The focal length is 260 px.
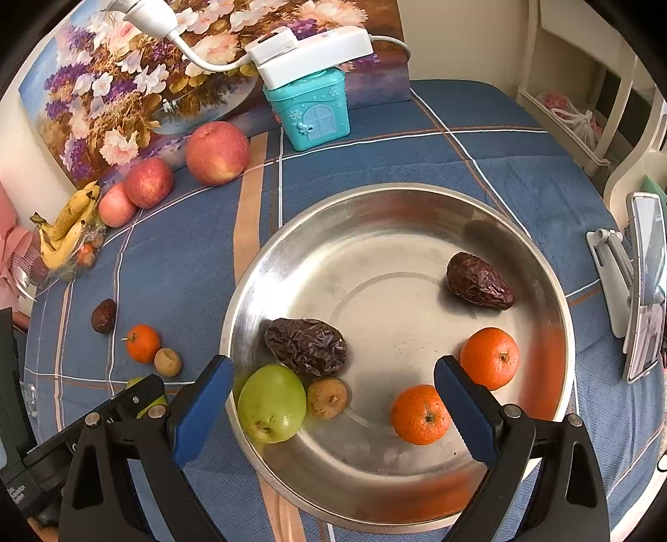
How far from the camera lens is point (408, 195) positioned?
171 mm

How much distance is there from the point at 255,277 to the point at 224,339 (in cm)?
4.6

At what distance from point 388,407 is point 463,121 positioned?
1.047ft

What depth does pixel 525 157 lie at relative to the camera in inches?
7.88

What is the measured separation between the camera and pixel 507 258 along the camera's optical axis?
0.490 feet

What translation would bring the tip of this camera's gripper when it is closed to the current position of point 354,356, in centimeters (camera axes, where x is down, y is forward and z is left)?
(0.9, 3.3, -1.4)

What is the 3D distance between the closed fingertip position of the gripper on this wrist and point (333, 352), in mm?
13

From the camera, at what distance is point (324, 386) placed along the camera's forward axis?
0.456ft

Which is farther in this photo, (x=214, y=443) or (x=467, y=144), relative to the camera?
(x=467, y=144)

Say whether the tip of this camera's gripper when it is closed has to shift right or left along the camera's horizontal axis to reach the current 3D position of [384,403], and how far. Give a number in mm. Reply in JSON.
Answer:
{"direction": "right", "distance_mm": 32}

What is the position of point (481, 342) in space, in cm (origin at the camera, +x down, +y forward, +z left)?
(3.2, 12.4, -8.4)

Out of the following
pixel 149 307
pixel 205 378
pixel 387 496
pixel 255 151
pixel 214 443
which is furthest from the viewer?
pixel 255 151

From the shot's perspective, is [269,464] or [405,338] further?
[405,338]

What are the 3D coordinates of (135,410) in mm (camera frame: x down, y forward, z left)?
(81, 115, 128)

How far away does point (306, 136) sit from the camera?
23.9cm

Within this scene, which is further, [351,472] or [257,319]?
[257,319]

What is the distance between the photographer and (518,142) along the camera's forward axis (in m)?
0.211

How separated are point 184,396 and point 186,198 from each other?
0.885ft

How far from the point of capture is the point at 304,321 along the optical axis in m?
0.155

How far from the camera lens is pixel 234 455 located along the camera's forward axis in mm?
147

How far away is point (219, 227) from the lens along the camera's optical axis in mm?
224

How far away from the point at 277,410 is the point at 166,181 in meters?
0.319

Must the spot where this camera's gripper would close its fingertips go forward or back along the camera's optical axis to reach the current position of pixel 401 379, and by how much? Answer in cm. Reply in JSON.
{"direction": "forward", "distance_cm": 2.2}

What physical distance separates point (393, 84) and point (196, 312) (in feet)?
1.150

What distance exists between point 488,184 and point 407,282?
132 millimetres

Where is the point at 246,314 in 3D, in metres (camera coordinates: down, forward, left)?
(0.019, 0.161, 0.057)

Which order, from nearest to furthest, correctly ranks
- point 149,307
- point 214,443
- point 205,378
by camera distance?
point 205,378 < point 214,443 < point 149,307
